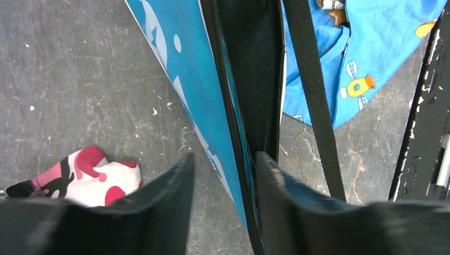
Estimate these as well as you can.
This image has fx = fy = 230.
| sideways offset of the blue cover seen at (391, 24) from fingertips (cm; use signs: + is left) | -20.8 |
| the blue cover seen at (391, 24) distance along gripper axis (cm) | 20.1 |
